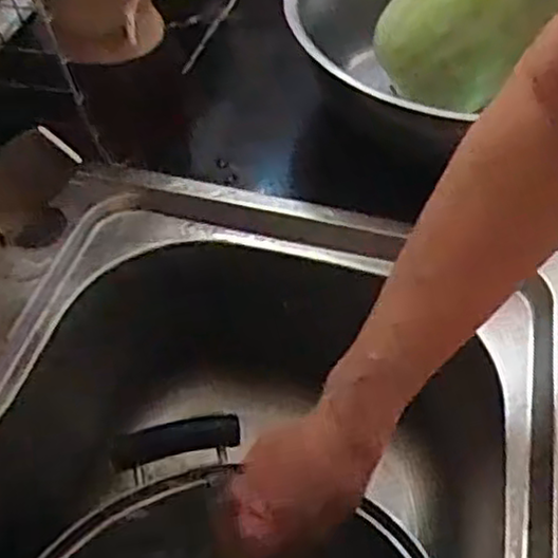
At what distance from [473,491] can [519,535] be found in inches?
4.35

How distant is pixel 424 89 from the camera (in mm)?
548

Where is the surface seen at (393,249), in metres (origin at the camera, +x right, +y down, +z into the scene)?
(0.080, -0.020, 0.525)

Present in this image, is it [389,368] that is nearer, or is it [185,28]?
[389,368]

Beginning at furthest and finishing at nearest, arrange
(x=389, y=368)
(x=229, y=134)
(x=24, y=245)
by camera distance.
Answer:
1. (x=229, y=134)
2. (x=24, y=245)
3. (x=389, y=368)

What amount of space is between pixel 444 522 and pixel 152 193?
0.998 ft

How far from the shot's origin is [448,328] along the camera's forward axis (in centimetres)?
40.3

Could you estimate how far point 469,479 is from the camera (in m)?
0.528

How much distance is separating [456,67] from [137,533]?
1.280 ft

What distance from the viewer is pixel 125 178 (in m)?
0.555

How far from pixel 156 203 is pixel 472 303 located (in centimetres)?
25.5

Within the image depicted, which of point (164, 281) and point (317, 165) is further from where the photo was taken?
point (317, 165)

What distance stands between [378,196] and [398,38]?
140 mm

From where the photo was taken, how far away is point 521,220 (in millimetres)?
373

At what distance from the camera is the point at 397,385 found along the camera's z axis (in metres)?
0.414

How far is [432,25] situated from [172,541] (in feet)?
1.314

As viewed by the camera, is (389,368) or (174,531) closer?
(389,368)

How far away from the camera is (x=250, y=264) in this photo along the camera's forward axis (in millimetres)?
565

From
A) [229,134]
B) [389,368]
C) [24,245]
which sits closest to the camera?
[389,368]

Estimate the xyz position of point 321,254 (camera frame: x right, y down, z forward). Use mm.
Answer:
(31, -18, 536)

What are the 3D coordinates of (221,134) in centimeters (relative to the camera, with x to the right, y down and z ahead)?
(-4.8, -12.2, 63.5)

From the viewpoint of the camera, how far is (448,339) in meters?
0.406

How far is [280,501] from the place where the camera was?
43.4 centimetres
